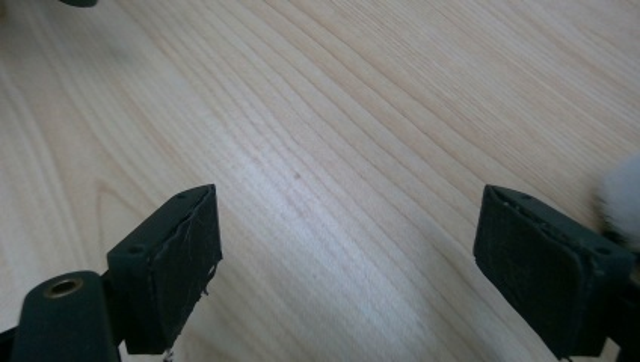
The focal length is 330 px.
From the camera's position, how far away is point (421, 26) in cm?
17.7

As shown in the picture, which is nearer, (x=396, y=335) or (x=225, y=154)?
(x=396, y=335)

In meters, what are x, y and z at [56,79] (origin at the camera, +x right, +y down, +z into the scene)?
(-0.134, -0.052, 0.166)

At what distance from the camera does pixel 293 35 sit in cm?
17.6

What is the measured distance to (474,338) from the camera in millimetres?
108

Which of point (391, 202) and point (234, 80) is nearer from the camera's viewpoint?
point (391, 202)

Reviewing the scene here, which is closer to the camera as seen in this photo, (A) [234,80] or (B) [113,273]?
(B) [113,273]

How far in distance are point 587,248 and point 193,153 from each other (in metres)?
0.14

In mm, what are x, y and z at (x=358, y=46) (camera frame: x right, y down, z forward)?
(20, -70, 171)

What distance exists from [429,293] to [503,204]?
47 millimetres

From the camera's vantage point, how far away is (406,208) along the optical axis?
0.423ft

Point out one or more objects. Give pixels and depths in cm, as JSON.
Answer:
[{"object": "hat", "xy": [622, 192], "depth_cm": 11.2}]

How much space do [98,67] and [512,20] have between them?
0.22 metres

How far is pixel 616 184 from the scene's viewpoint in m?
0.12

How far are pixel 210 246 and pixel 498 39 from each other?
0.17 metres

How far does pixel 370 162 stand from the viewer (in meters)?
0.14

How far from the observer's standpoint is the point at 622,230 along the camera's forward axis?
0.368 ft

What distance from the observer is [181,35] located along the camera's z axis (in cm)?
17.9
